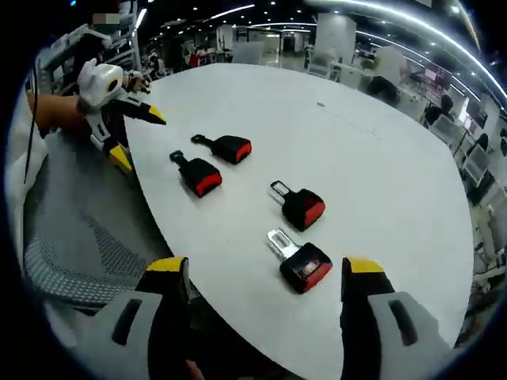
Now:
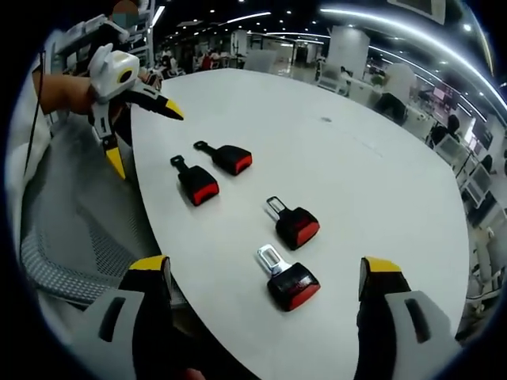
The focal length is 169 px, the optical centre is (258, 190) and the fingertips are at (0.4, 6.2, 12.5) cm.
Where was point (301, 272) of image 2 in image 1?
[312, 252]
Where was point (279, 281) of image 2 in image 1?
[291, 263]
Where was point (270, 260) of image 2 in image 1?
[280, 244]
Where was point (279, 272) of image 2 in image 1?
[290, 254]
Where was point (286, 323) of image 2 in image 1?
[300, 305]
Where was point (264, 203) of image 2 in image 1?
[268, 187]
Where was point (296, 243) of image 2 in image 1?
[304, 224]
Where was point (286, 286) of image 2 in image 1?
[298, 268]
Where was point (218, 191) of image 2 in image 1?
[221, 180]
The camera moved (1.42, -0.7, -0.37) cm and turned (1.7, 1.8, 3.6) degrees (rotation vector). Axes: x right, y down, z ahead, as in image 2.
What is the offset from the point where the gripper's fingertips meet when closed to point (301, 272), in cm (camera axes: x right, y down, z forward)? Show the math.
Same point in image 1: (312, 252)
Lens distortion: too large to triangulate
Depth by eye: about 17.8 cm
Right of the camera: about 5.1 cm
Down from the camera: about 9.7 cm
Offset = (right, down, depth) - fingertips = (5.1, 9.7, 17.8) - (0.4, 6.2, 12.5) = (4.7, 3.5, 5.3) cm
Would the fingertips close on that exact spot? no
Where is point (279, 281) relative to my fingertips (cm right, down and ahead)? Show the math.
Same point in image 1: (291, 263)
Lens distortion: too large to triangulate
Depth by eye: about 17.1 cm
Right of the camera: about 2.4 cm
Down from the camera: about 10.4 cm
Offset = (right, down, depth) - fingertips = (2.4, 10.4, 17.1) - (0.4, 6.2, 12.5) = (2.0, 4.2, 4.6) cm
Would the fingertips close on that exact spot? no
